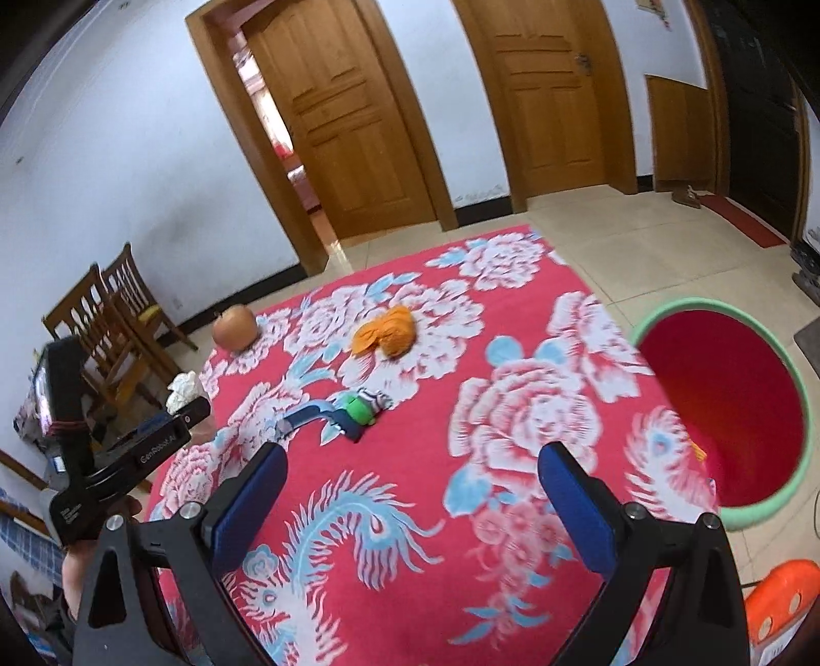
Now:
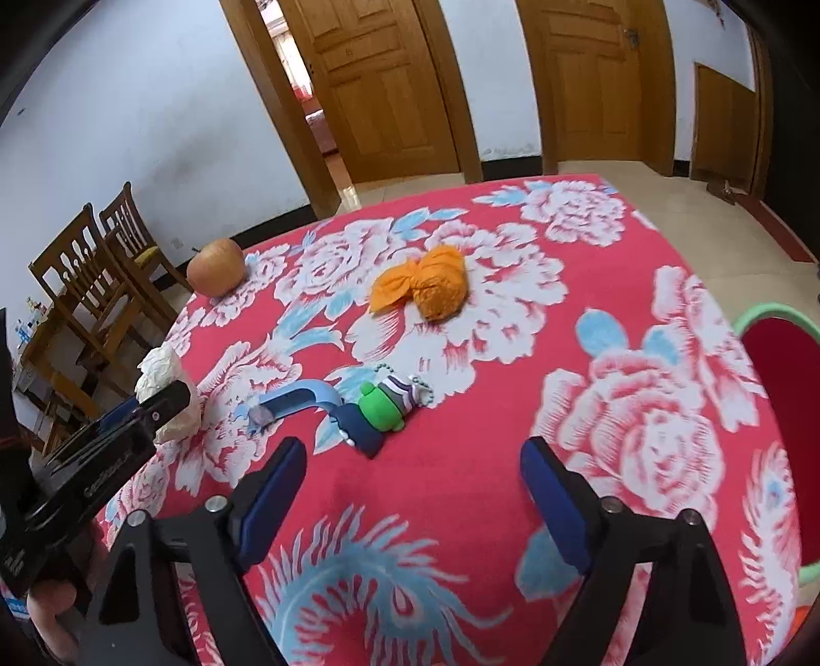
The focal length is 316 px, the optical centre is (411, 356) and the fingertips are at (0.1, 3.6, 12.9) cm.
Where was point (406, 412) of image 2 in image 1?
[375, 413]
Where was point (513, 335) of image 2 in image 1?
[443, 360]
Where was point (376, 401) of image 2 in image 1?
[356, 406]
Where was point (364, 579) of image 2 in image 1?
[353, 514]
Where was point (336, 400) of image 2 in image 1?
[332, 409]
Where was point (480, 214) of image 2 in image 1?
[429, 276]
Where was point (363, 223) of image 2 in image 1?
[345, 289]
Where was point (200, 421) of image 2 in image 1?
[236, 439]
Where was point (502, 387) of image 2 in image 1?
[434, 392]
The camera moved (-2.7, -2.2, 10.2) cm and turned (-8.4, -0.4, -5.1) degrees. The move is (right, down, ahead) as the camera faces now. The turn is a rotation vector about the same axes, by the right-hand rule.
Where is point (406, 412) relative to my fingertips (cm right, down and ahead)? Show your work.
Same point in image 1: (375, 413)
Lens distortion: small
Without the rotation = (375, 413) rotated by (8.4, 0.4, 5.1) degrees = (375, 363)
Shift in y = 363 - 412 = -49 px
Pixels from centre = 363 - 356 = 7 px
Depth = (focal length * move down - pixels from centre * move ahead) / shift = (316 * (-2.2) - 7 * 10.2) / (-49) = (-695.2 - 71.4) / (-49) = -766.6 / (-49) = 15.6 cm
Right of the camera = (x - centre x) * depth / focal length = (406 - 411) * 15.6 / 316 = -0.2 cm
Down from the camera = (y - centre y) * depth / focal length = (412 - 356) * 15.6 / 316 = 2.8 cm
From the fingertips = (right, down, depth) - fingertips = (-0.2, 2.8, 15.6) - (0.1, 3.6, 12.9) = (-0.3, -0.8, 2.7) cm
Between the fingers? no
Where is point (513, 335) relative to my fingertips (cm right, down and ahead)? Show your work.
Same point in image 1: (443, 360)
Lens distortion: small
Without the rotation = (443, 360) rotated by (8.4, 0.4, 5.1) degrees = (447, 316)
Shift in x = 447 - 513 = -66 px
Pixels from centre = 447 - 411 = 36 px
Depth = (focal length * move right - pixels from centre * move ahead) / shift = (316 * (-2.7) - 36 * 10.2) / (-66) = (-853.2 - 367.2) / (-66) = -1220.4 / (-66) = 18.5 cm
Right of the camera: about 6.2 cm
Down from the camera: about -1.2 cm
From the fingertips = (right, down, depth) - fingertips = (6.2, -1.2, 18.5) - (0.1, 3.6, 12.9) = (6.1, -4.8, 5.6) cm
Between the fingers? no
